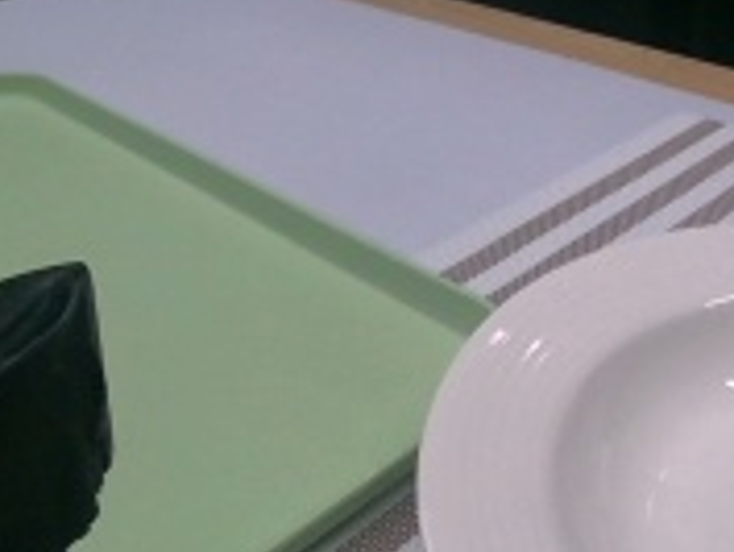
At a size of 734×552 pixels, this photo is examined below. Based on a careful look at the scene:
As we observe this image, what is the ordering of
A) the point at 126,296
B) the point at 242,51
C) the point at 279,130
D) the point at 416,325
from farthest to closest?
the point at 242,51 → the point at 279,130 → the point at 126,296 → the point at 416,325

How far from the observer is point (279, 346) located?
0.295 meters

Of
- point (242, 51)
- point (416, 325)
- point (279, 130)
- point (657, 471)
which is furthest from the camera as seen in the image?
point (242, 51)

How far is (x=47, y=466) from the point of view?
0.079 m

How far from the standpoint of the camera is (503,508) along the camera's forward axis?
190 mm

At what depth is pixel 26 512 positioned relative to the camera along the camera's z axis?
0.251 feet

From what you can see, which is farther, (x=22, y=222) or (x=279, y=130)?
(x=279, y=130)

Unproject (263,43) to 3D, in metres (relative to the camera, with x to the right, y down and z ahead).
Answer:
(-0.064, -0.148, 0.574)

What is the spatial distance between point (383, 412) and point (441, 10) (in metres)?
0.473

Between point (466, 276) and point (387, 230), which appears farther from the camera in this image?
point (387, 230)

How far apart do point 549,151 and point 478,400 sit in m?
0.222

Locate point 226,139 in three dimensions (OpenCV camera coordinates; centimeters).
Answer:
(-6.8, -6.8, 45.0)

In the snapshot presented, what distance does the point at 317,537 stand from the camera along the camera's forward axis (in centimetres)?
22.0

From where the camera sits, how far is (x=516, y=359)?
0.231 meters

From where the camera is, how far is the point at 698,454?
0.231m

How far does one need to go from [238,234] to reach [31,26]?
365 mm

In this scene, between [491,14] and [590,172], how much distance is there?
30.3 centimetres

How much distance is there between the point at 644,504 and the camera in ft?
0.713

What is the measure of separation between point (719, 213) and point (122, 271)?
0.232m

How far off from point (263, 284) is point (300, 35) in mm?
304

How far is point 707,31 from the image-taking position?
182.8 cm

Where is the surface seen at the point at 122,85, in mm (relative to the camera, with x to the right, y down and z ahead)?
(-138, -109, 524)

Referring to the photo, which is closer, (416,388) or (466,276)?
(416,388)
